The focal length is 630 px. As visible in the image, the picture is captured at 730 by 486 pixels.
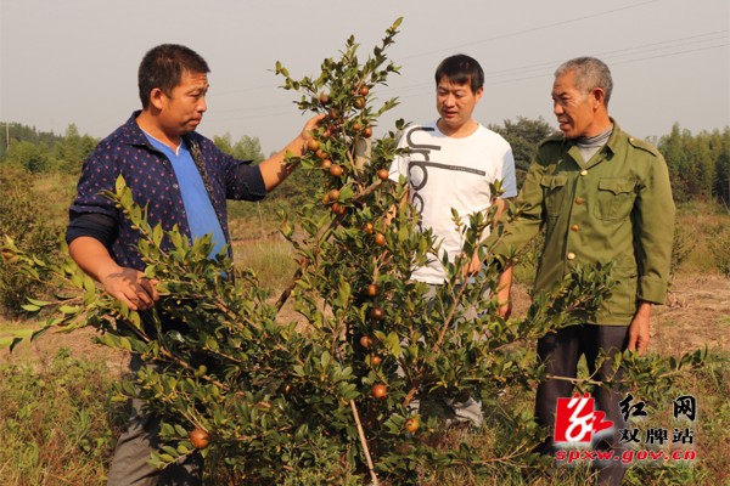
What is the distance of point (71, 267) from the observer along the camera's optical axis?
2.02 meters

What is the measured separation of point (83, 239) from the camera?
2.21m

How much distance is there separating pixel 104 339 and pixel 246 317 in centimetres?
47

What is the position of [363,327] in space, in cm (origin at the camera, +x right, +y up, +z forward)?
(-1, -31, 229)

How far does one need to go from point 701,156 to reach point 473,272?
4209 centimetres

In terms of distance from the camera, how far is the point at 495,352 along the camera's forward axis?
2.46 metres

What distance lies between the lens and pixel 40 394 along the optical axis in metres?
3.79

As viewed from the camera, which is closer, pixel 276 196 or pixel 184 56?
pixel 184 56

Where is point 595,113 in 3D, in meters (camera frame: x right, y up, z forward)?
(1.03, 0.58, 2.80)

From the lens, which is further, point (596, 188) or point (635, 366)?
point (596, 188)

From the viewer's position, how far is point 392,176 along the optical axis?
3289 mm

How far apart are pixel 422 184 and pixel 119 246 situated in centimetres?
160

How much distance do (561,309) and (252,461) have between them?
4.34ft

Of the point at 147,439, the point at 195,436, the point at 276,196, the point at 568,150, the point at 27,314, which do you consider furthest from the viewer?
the point at 276,196

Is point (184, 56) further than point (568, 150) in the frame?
No

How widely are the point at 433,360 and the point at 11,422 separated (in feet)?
7.75

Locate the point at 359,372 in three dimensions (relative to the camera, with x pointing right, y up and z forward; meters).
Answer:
(-0.02, -0.50, 2.41)

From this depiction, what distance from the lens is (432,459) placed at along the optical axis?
2.35 meters

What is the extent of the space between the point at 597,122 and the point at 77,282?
2.24 meters

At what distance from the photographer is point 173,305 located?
2404 millimetres

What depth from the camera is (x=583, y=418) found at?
2850 mm

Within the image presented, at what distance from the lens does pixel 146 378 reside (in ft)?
6.87

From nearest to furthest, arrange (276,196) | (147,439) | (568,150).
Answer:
(147,439), (568,150), (276,196)
